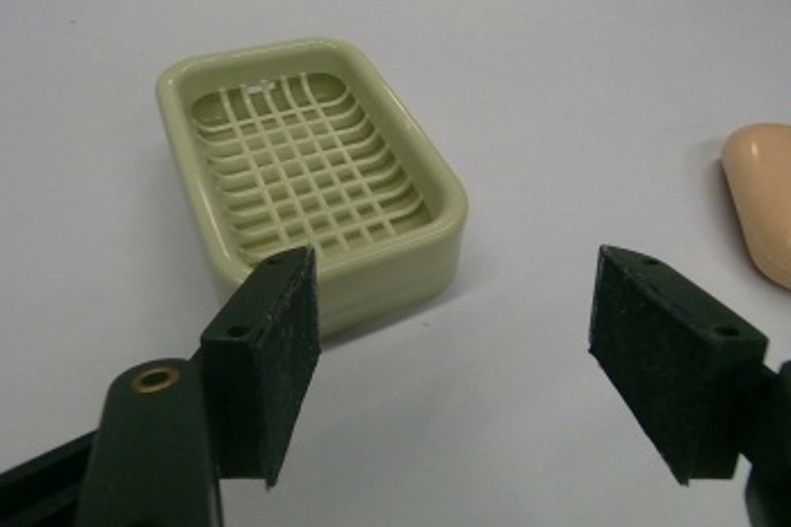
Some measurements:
> Let's figure out how wide the soap dish is. In centimetres, please. Roughly is fine.
8 centimetres.
> From this vantage point, how far off is the soap dish? In centimetres, please. Roughly is fine.
19 centimetres.
